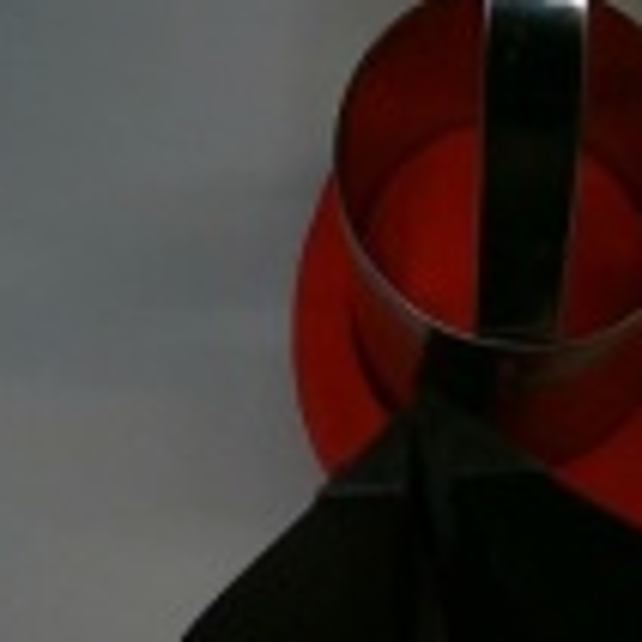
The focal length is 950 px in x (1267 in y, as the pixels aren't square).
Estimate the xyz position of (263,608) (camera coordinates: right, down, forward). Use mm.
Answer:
(-5, 21, 92)

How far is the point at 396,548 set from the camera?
105 millimetres

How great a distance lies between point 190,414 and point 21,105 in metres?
0.064

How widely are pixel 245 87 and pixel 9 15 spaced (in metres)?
0.052

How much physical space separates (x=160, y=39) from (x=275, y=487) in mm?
78

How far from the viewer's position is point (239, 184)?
0.170m

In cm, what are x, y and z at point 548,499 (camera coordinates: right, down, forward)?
(2.7, 1.6, 11.1)

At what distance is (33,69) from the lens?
0.615ft

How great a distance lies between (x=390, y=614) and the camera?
3.60 inches

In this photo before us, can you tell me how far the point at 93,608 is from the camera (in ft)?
0.458

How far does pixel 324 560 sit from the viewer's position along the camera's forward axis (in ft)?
0.332

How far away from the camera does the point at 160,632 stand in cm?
13.7

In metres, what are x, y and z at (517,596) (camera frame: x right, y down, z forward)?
(0.019, 0.020, 0.091)

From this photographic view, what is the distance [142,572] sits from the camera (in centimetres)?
14.1

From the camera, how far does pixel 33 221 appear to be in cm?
17.1
